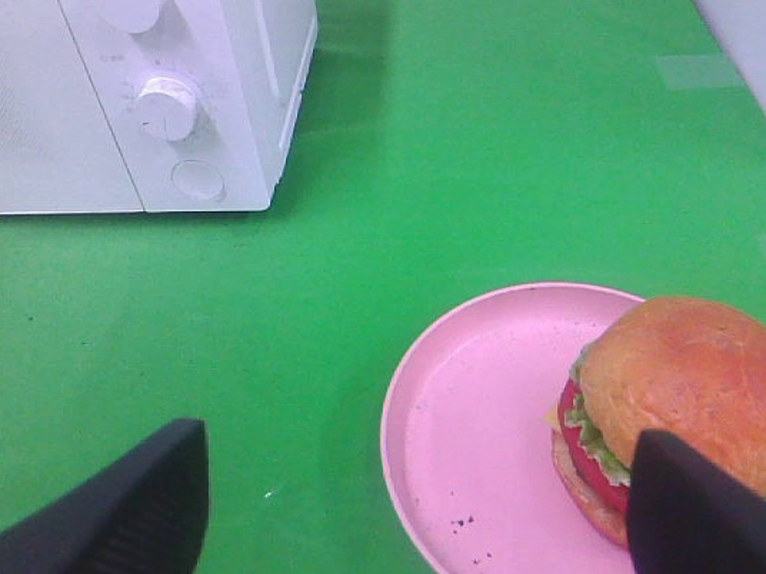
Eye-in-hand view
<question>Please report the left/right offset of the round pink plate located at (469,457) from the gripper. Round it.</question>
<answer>3 cm right</answer>
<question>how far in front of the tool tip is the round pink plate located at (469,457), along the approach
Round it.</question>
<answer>23 cm</answer>
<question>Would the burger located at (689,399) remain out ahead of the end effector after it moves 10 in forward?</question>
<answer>no</answer>
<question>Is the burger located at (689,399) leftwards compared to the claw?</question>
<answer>no</answer>
